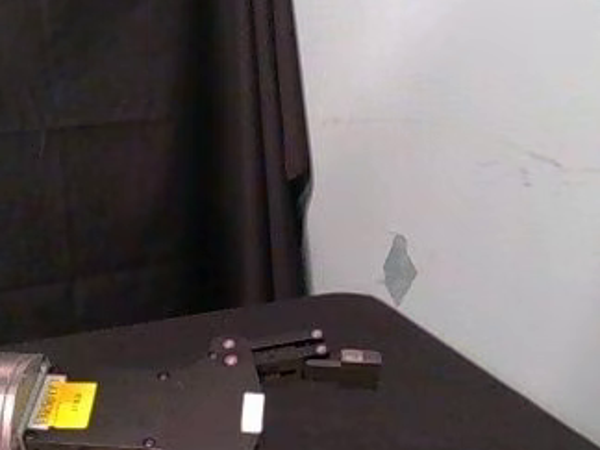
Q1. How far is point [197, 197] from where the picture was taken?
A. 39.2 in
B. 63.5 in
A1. A

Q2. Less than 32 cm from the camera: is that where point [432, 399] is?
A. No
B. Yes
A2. A

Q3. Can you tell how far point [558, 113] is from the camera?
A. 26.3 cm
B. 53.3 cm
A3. B

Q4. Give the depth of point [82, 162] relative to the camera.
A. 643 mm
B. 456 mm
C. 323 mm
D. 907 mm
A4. D

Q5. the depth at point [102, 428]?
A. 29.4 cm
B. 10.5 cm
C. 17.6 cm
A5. A

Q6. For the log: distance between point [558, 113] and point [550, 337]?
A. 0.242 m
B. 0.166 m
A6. B

